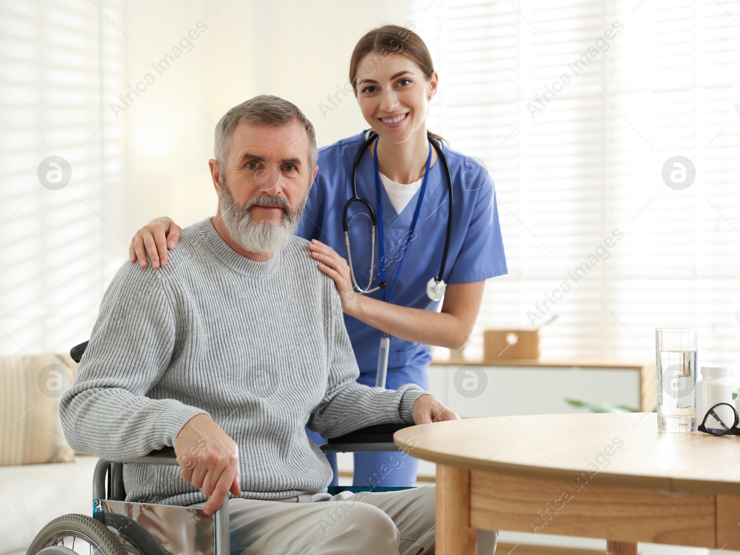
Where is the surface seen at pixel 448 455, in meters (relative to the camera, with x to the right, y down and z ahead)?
(0.10, 0.23, 0.95)

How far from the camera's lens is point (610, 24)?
11.8 ft

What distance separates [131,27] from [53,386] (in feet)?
5.62

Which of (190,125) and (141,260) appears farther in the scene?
(190,125)

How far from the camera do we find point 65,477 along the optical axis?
237 cm

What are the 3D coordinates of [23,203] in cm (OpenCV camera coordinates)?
(-133, -29, 285)

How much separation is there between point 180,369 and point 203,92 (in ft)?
9.55

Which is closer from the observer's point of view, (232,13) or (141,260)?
(141,260)

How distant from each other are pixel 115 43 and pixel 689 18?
264 centimetres

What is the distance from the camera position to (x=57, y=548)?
1160mm

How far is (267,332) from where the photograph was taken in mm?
1419

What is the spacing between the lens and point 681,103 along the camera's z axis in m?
3.50

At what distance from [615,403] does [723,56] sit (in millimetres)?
1693

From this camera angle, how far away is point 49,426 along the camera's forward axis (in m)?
2.57

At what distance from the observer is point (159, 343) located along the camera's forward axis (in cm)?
126

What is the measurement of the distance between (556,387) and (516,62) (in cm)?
163

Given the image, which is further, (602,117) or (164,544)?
(602,117)

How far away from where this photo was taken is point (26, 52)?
2.91 meters

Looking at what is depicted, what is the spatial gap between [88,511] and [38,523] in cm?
24

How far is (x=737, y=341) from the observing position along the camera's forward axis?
339 centimetres

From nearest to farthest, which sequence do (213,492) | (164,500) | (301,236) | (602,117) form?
(213,492) < (164,500) < (301,236) < (602,117)

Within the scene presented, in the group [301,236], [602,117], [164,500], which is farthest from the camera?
[602,117]

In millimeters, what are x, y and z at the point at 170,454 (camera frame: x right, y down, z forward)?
(-295, 263, 1101)
